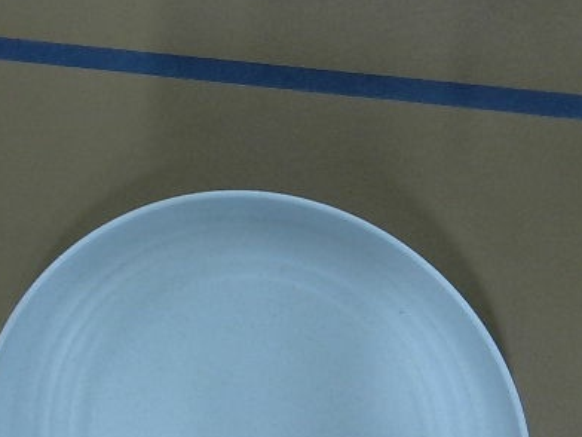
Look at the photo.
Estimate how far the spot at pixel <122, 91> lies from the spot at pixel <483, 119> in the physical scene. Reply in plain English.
I get 15.7 centimetres.
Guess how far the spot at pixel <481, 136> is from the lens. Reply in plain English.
It's 29.1 centimetres away.
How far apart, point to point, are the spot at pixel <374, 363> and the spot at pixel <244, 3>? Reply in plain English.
~16.5 centimetres
